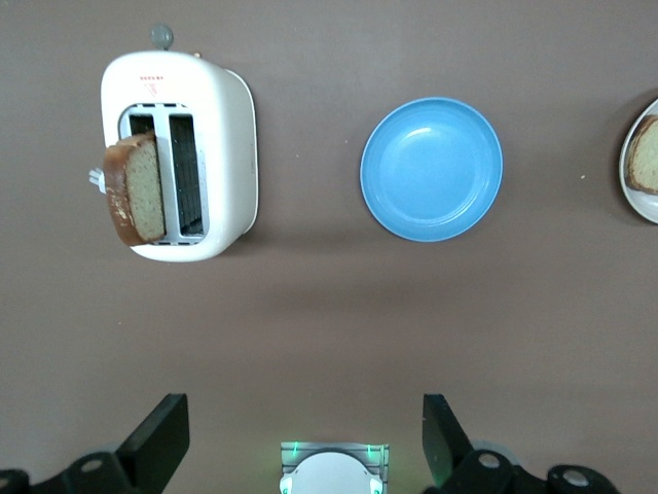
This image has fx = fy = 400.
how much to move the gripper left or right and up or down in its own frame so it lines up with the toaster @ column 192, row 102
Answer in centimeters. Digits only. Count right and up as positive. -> (-13.2, 19.1)
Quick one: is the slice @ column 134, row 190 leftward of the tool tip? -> yes
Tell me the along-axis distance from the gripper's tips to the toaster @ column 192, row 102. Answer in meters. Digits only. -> 0.255
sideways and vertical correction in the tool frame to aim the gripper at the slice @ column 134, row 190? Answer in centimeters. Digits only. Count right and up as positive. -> (-17.6, 10.0)
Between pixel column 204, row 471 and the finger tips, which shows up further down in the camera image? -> pixel column 204, row 471
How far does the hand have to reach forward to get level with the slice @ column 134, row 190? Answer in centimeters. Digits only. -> 21.7
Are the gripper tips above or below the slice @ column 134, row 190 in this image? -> below
